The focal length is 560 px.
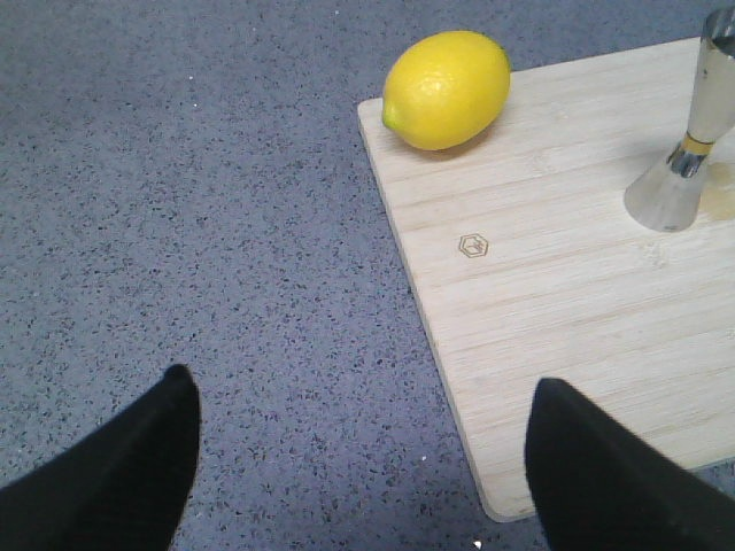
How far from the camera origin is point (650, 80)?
40.8 cm

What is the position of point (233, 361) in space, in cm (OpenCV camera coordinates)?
(-7.4, 6.0, 31.4)

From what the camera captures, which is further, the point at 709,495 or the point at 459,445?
the point at 459,445

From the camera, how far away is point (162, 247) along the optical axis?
0.359 meters

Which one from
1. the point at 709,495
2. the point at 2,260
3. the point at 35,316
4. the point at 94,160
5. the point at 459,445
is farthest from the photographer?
the point at 94,160

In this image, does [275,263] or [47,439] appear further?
[275,263]

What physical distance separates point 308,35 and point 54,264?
0.269 meters

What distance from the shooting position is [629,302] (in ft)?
1.006

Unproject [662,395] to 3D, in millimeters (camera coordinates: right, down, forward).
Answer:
(143, 70, 278)

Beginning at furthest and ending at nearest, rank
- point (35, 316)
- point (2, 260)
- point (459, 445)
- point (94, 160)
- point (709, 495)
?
1. point (94, 160)
2. point (2, 260)
3. point (35, 316)
4. point (459, 445)
5. point (709, 495)

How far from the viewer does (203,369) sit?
31.2cm

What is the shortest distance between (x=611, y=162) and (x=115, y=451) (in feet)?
1.157

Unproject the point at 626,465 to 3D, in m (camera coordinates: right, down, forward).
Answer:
(0.037, 0.030, 0.081)

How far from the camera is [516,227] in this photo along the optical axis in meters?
0.336

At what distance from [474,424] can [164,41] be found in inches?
15.66

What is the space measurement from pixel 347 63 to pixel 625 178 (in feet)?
0.750

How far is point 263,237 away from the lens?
1.184 feet

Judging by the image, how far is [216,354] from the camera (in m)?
0.317

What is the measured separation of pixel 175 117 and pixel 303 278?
0.585 ft

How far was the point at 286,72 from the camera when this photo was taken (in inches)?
17.76

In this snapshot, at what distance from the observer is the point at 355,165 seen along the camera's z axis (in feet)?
1.289

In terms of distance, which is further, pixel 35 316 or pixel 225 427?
pixel 35 316

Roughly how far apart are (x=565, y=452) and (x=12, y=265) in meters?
0.363
